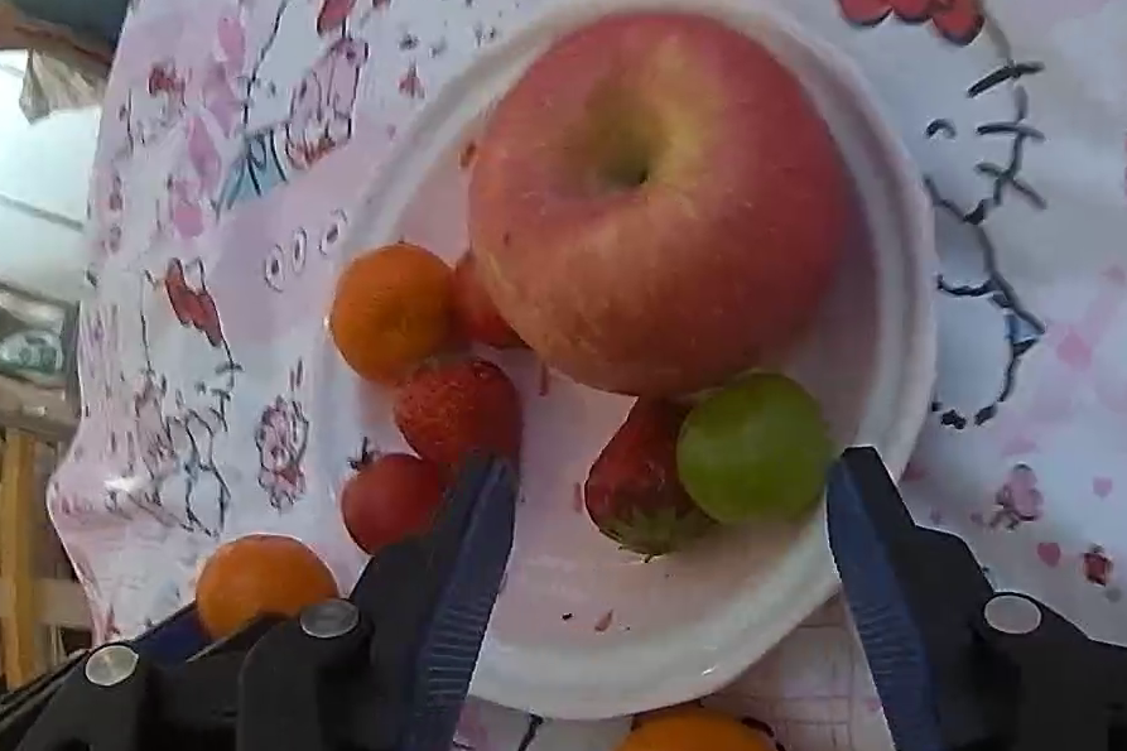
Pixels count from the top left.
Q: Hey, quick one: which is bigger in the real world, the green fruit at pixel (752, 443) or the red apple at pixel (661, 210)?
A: the red apple
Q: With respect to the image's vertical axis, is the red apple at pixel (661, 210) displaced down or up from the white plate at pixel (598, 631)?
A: up
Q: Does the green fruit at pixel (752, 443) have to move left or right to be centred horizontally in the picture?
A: left
